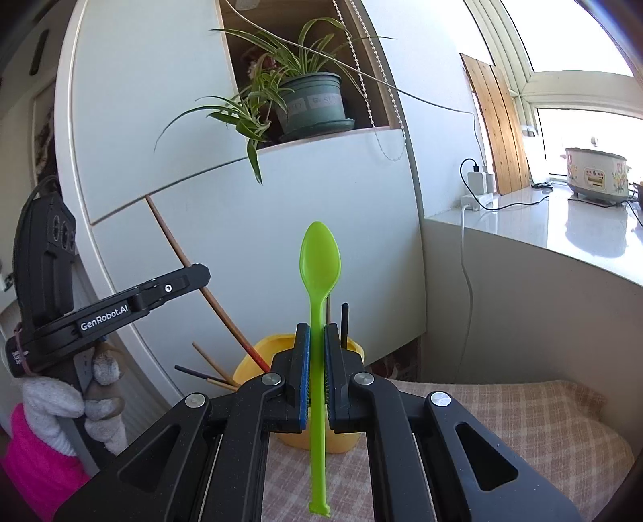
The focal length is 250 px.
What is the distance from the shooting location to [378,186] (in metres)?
0.448

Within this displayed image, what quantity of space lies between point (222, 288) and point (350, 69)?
1.594ft

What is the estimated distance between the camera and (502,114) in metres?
0.494

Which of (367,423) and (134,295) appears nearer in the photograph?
(367,423)

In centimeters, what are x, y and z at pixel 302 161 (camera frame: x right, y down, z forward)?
(-2.6, -17.6, 38.8)

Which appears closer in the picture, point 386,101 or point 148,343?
point 148,343

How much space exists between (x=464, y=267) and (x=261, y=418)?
445mm

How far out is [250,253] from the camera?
0.404m

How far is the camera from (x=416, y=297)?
0.567m

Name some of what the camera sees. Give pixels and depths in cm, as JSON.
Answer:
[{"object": "green plastic spoon", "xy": [319, 265], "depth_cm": 12.9}, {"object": "checked cloth", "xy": [502, 410], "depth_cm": 22.8}, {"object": "potted plant", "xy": [313, 102], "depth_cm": 36.4}, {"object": "white cabinet", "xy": [281, 201], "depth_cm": 39.7}]

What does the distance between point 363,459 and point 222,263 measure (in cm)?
36.6

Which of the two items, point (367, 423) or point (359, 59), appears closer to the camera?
point (367, 423)

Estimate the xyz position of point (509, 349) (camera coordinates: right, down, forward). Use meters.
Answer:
(0.362, 0.157, 0.340)

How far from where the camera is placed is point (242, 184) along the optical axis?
0.367 metres

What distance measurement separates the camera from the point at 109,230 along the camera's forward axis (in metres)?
0.302

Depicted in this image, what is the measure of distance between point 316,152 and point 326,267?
32.8 centimetres

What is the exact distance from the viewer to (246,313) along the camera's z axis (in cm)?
43.1

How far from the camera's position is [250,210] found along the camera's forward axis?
384 mm
